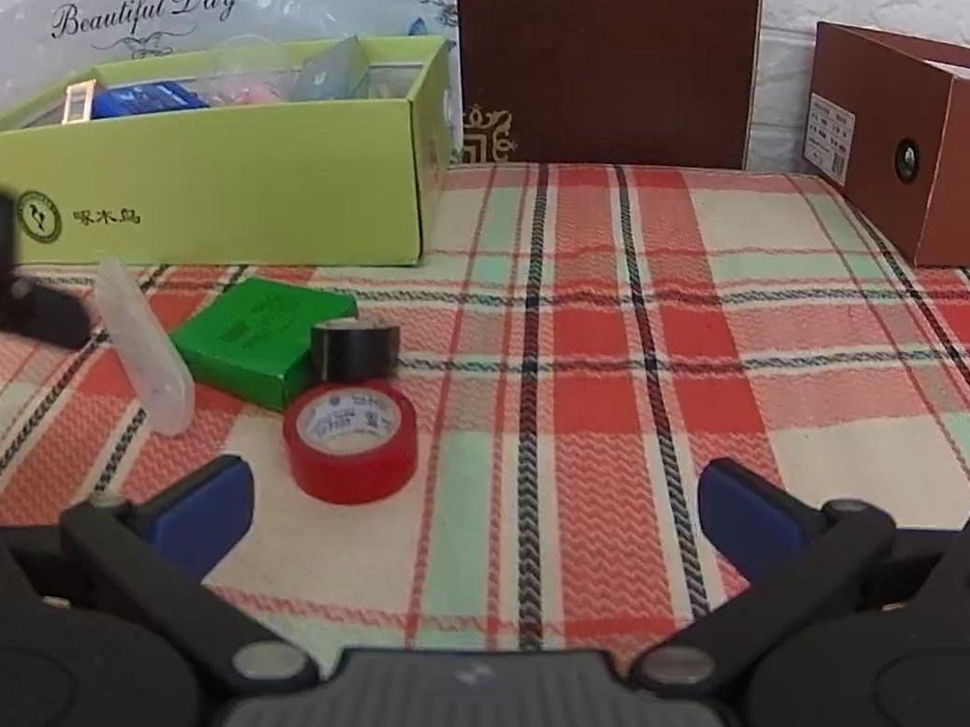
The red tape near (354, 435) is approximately 4 centimetres in width.
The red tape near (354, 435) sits 23 centimetres from the camera.
